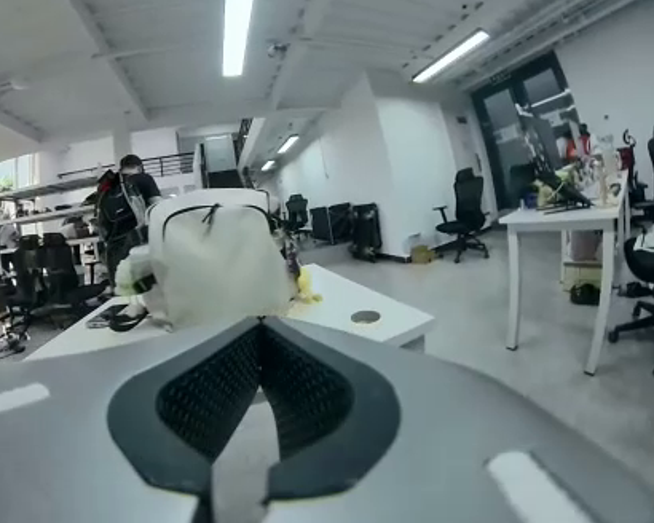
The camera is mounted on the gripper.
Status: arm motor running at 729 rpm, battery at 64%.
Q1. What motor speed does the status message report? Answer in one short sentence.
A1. The arm motor is running at 729 rpm.

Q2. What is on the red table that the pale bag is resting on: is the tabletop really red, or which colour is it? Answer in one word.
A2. White

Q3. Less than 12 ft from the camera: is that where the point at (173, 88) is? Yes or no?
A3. yes

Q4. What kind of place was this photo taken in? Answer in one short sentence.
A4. It was taken in an indoor office or workspace.

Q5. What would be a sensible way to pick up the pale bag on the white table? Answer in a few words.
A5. Lift it by its top.

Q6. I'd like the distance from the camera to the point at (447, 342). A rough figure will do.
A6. around 5 ft

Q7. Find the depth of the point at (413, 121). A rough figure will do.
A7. around 11 ft

